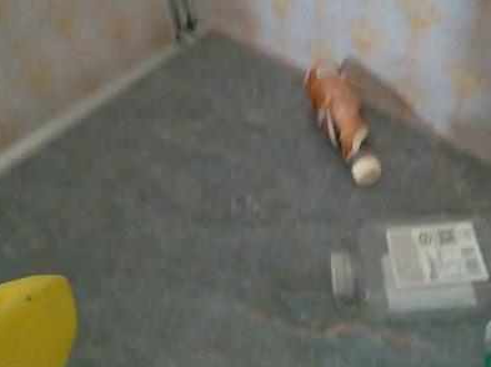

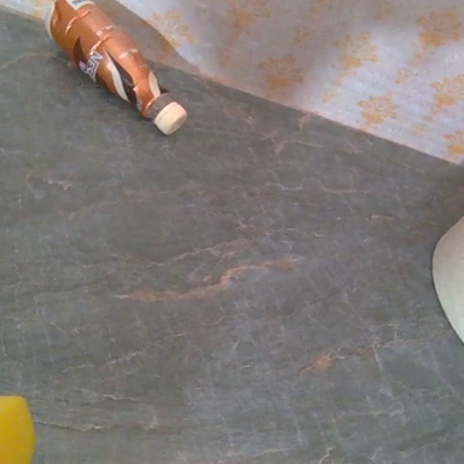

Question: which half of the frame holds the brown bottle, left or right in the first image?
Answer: right

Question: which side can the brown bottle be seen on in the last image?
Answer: left

